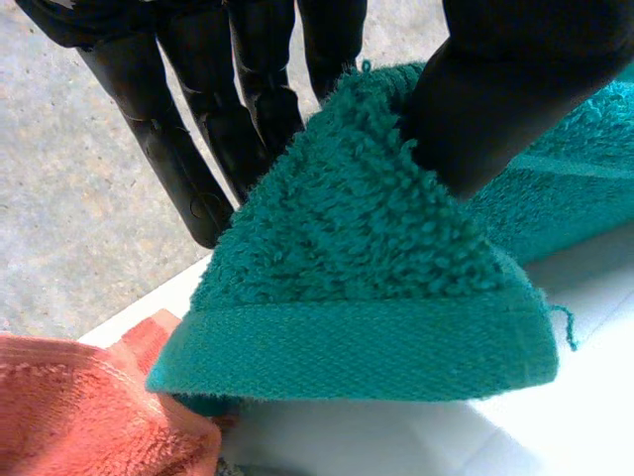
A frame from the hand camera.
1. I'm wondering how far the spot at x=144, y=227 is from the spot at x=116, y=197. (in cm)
5.7 cm
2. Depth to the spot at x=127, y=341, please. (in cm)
32.8 cm
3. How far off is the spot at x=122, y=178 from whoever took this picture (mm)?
564 mm
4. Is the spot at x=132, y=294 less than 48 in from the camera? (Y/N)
Y
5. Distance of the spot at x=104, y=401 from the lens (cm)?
15.7 cm
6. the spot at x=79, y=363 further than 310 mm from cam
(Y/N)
N
